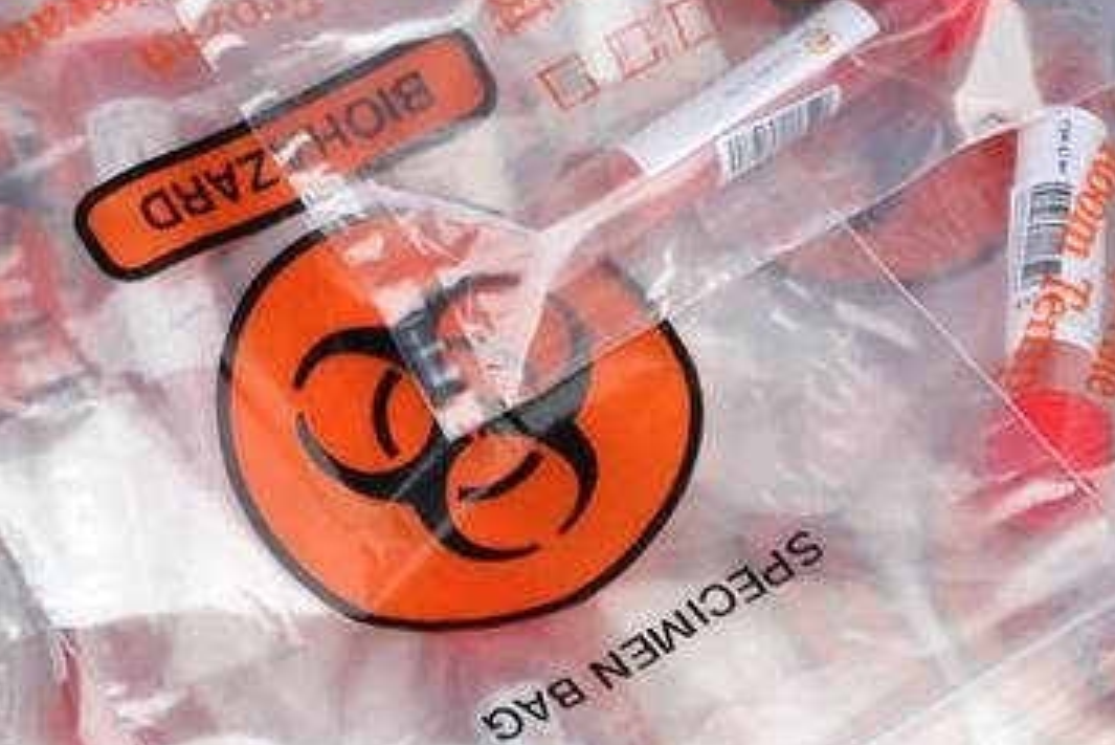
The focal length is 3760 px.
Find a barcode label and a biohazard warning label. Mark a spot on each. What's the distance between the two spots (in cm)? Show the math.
Barcode label: pixel (758, 95), depth ≈ 50.5 cm
Biohazard warning label: pixel (274, 146), depth ≈ 50.5 cm
Gap across the image ≈ 6.5 cm
Depth gap = 50.5 - 50.5 = 0.0 cm
Total distance = √(gap across the image² + depth gap²) = √(6.5² + 0.0²) = 6.5 cm
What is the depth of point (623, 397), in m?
0.514
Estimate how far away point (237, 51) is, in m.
0.508
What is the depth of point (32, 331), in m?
0.509
